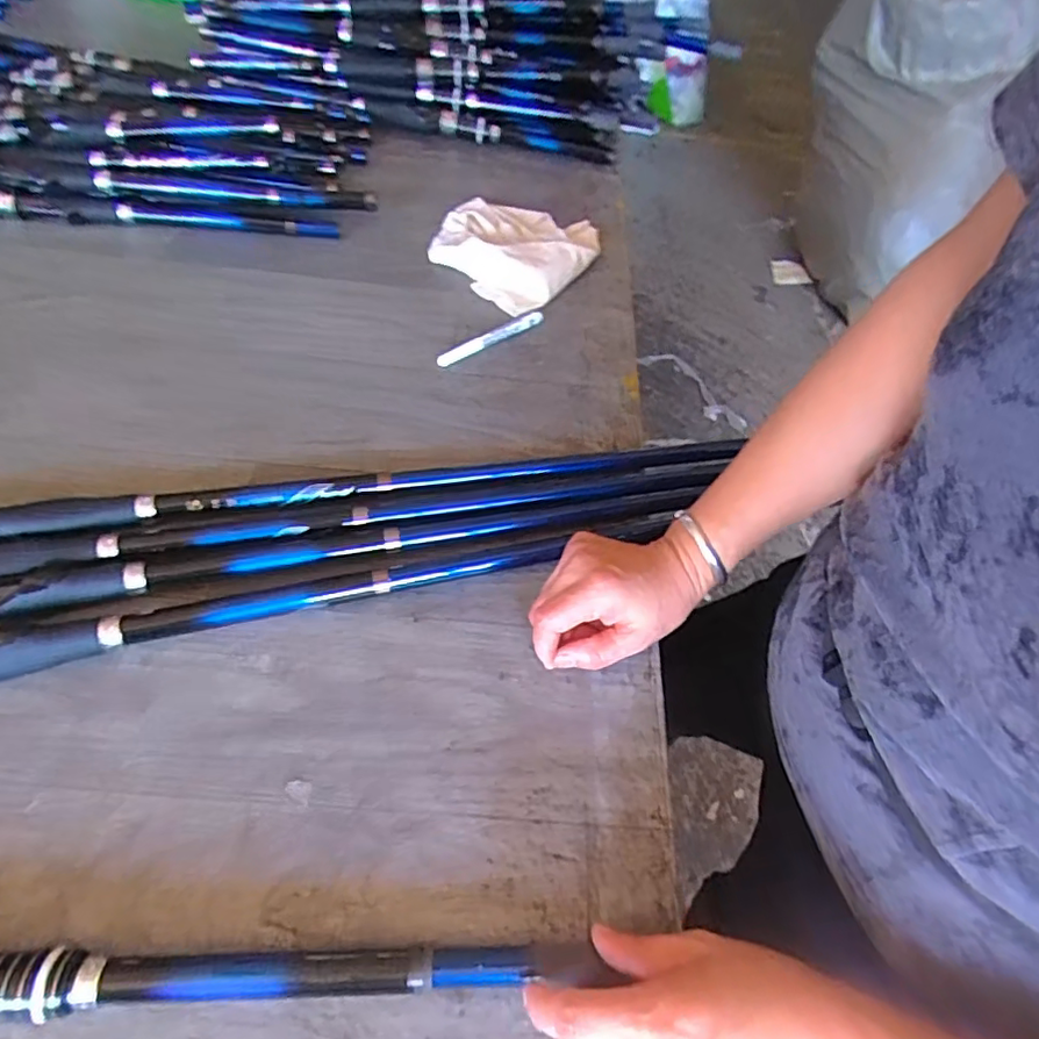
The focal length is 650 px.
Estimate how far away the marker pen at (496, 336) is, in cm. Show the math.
Edges: (436, 364), (543, 314)
Actual size parallel to the image plane ≈ 11.5 cm
Apparent size = √((543 - 436)² + (364 - 314)²) = 118 px
Distance from the camera = focal length × actual size / apparent size = 650 × 11.5 / 118 = 63.3 cm
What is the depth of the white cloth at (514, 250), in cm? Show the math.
Edges: (455, 208), (572, 283)
Actual size parallel to the image plane ≈ 15.2 cm
Apparent size = √((572 - 455)² + (283 - 208)²) = 139 px
Distance from the camera = focal length × actual size / apparent size = 650 × 15.2 / 139 = 71.1 cm
